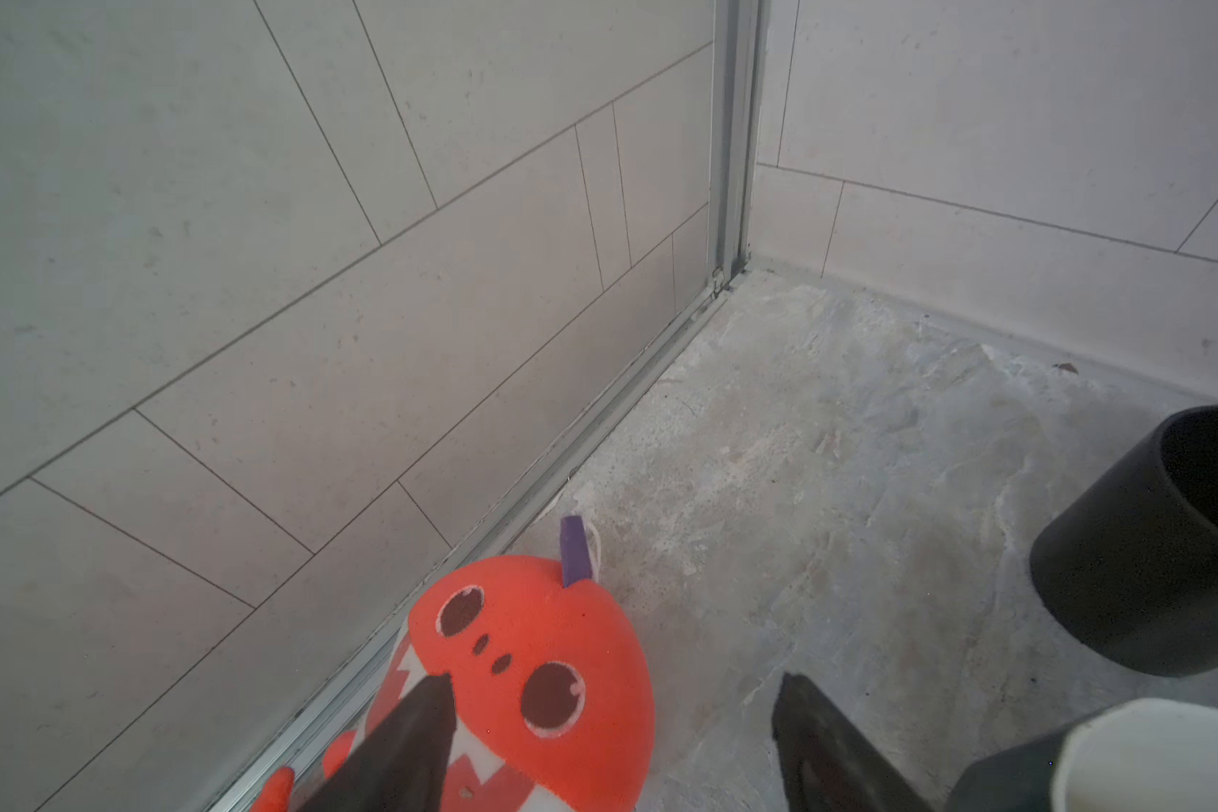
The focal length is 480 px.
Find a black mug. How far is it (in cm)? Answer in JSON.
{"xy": [1180, 563], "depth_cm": 19.4}
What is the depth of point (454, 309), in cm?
27.3
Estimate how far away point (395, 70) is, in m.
0.20
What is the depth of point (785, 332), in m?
0.40
